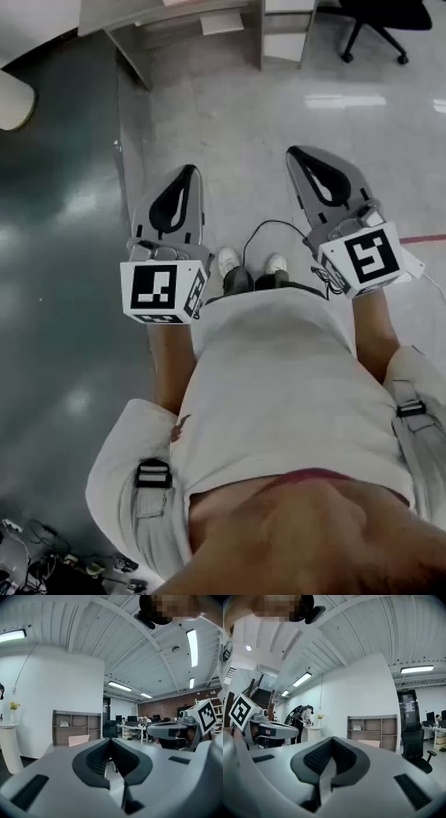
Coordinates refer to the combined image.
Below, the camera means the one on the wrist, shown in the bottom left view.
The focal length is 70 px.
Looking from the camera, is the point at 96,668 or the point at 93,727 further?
the point at 96,668

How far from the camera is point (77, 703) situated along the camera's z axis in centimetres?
119.9

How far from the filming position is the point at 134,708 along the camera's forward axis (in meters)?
4.866

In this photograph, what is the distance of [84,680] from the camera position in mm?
1324

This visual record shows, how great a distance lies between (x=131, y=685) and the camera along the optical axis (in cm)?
324.0

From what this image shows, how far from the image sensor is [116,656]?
5.222 feet

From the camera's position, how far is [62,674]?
1.075 meters

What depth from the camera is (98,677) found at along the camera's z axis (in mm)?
1533

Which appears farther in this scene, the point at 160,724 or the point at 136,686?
the point at 136,686

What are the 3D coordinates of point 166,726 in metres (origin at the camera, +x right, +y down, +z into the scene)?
(0.143, 0.052, 0.140)

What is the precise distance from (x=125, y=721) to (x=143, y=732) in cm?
102.9

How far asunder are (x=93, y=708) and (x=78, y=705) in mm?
312

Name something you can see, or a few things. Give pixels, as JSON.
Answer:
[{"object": "white pedestal table", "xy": [7, 745]}]

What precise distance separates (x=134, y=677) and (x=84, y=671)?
2.047m

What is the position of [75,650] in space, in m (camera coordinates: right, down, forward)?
(-0.939, -1.472, 1.258)

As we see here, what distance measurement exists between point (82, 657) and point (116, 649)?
89.0 centimetres

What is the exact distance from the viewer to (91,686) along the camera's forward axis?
140.6 centimetres

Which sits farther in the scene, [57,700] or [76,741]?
[57,700]
